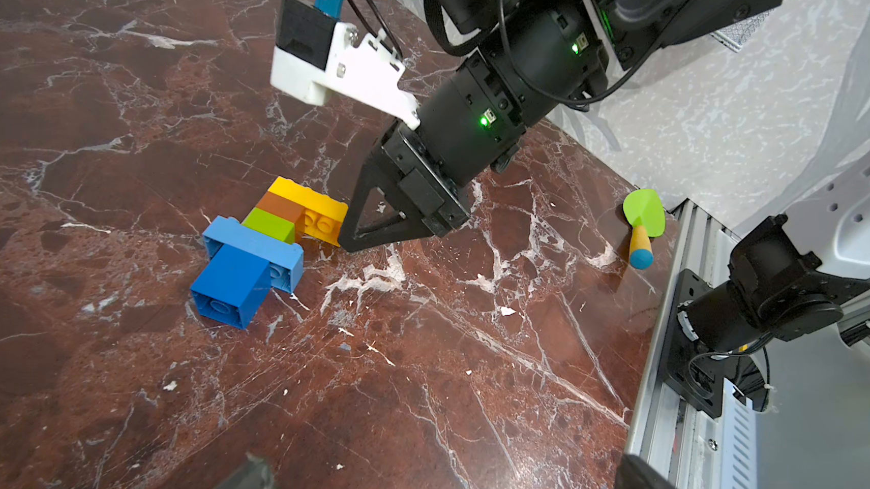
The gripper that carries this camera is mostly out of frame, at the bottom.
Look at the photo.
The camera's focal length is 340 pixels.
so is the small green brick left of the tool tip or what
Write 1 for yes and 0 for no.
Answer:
1
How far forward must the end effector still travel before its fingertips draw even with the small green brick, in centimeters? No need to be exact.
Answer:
approximately 19 cm
